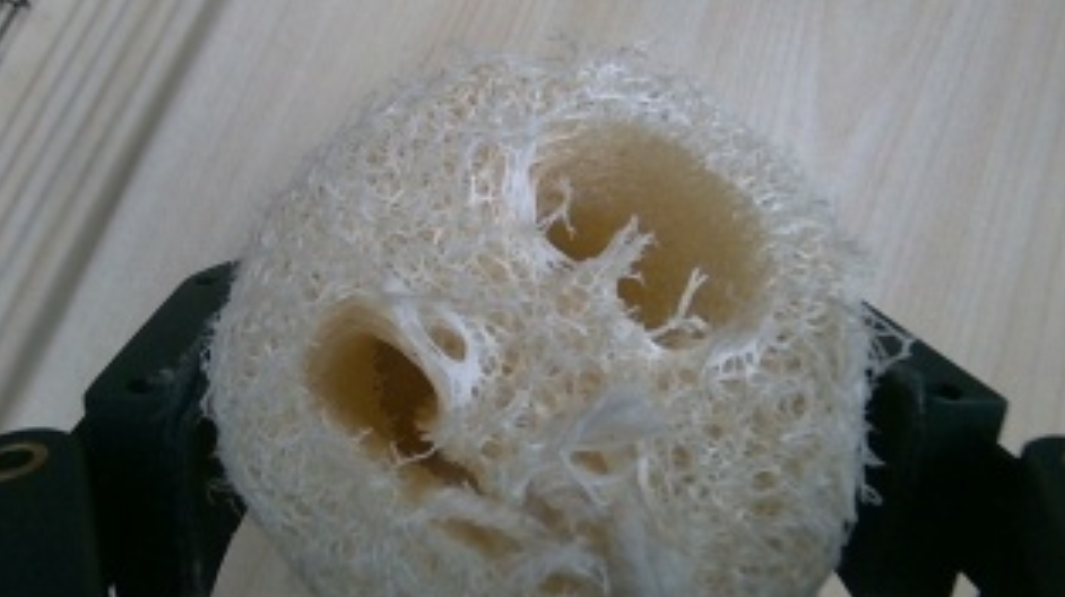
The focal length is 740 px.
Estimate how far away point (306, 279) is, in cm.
5.8
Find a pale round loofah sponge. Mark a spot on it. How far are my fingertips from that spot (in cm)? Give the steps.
Where the fingertips would meet: pixel (504, 303), depth: about 11.2 cm
Pale round loofah sponge: pixel (540, 364), depth: about 5.5 cm
Forward = object depth - fingertip depth = 5.5 - 11.2 = -5.7 cm
Right of the fingertips: about -0.3 cm
Down from the fingertips: about 0.1 cm
Distance = sqrt(forward^2 + right^2 + down^2) = sqrt((-5.7)^2 + (-0.3)^2 + 0.1^2) = 5.7 cm
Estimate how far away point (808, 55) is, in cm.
17.0
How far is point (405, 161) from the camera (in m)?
0.061
